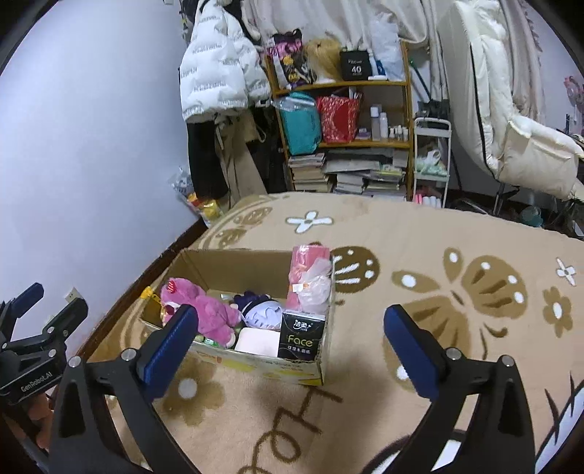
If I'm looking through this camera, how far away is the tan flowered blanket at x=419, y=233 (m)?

Maybe 0.441 m.

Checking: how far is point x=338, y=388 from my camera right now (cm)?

Around 24.3 cm.

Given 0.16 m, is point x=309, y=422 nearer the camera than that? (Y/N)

N.

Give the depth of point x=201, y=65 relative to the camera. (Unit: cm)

The depth is 68.5 cm.

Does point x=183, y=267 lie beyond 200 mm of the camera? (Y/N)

Y.

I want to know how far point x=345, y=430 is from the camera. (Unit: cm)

About 19.6 cm.

